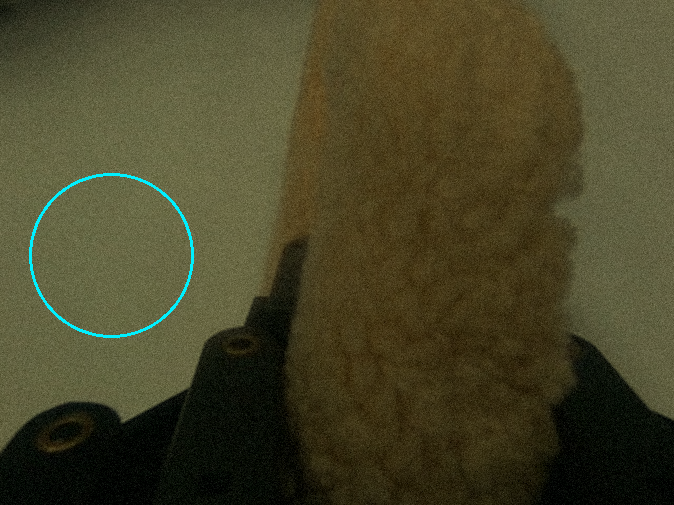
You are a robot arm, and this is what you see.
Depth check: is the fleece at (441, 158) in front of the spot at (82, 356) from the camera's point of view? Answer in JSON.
{"estimate": true}
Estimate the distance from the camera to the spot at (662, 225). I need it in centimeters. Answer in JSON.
{"estimate_cm": 18.6}
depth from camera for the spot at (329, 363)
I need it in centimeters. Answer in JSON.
{"estimate_cm": 6.8}
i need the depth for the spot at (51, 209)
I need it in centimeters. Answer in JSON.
{"estimate_cm": 18.9}
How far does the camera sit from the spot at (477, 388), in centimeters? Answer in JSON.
{"estimate_cm": 6.4}
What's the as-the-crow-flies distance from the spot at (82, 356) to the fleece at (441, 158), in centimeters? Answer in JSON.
{"estimate_cm": 15.1}
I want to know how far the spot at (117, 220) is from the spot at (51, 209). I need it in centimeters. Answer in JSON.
{"estimate_cm": 2.9}
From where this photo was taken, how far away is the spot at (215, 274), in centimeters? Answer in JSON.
{"estimate_cm": 17.6}
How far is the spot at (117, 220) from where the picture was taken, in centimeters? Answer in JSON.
{"estimate_cm": 18.7}
